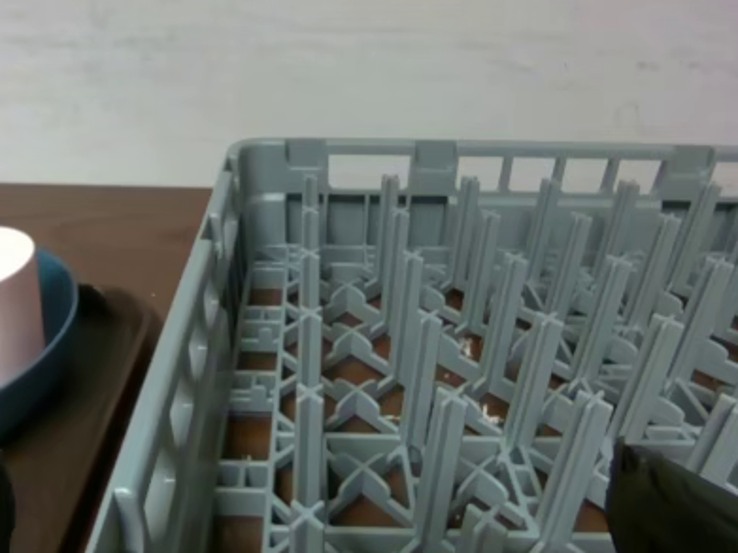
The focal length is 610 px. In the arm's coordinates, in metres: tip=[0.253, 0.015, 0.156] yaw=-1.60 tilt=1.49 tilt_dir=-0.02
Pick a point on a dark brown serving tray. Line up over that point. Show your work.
Dark brown serving tray: at (61, 450)
Spot straight below the gripper: below the picture
Offset right in the picture ~ -0.124 m
Offset up in the picture ~ 0.161 m
Picture right, in the arm's axes = (cos(yaw), sin(yaw)) = (cos(-1.60), sin(-1.60)) = (-0.029, -1.000)
Picture up, in the arm's axes = (-sin(yaw), cos(yaw)) = (1.000, -0.029)
Move = offset right * picture right + offset up * picture up = -0.124 * (-0.029, -1.000) + 0.161 * (1.000, -0.029) = (0.165, 0.119) m
New position = tip + move = (0.253, 0.015) + (0.165, 0.119) = (0.418, 0.134) m
Distance to move = sqrt(0.165**2 + 0.119**2) = 0.203 m
Lined up already (within 0.02 m)? 0.203 >= 0.02, so no
